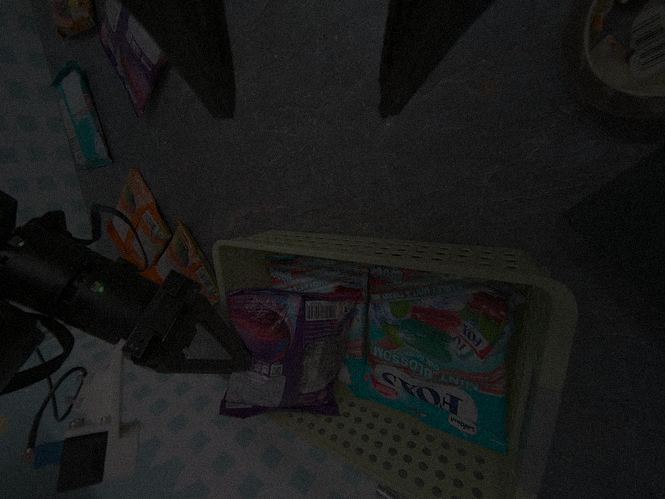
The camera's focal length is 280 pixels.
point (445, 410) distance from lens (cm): 26.8
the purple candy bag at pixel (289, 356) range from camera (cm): 26.3
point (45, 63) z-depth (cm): 57.6
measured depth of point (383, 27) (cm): 23.5
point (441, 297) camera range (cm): 23.9
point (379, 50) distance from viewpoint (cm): 24.1
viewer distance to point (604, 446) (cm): 24.3
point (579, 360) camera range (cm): 23.5
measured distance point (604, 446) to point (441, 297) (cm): 17.5
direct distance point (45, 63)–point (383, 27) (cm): 78.7
